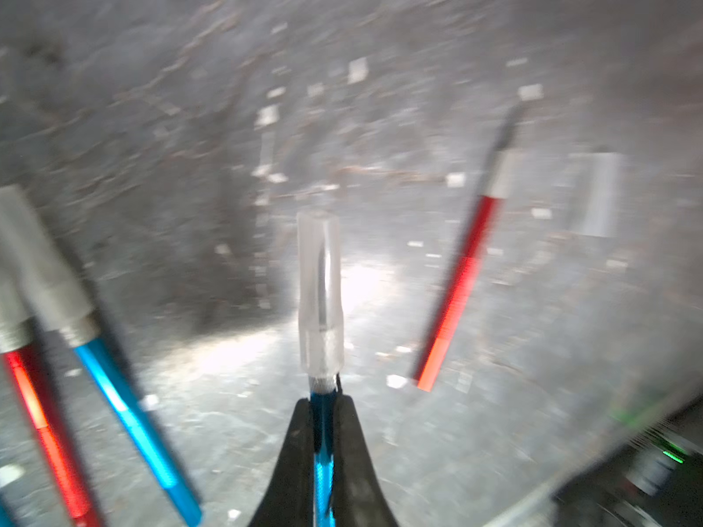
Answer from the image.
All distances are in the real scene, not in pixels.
point (546,124)–point (586,164) distance = 0.04 m.
point (356,350) z-depth = 0.14 m.
measured depth of point (440,112) = 0.12 m.
est. distance point (428,471) to point (440,112) = 0.19 m.
true distance point (24,334) to point (356,350) = 0.12 m.
point (24,334) vs point (546,124) farther = Point (546,124).
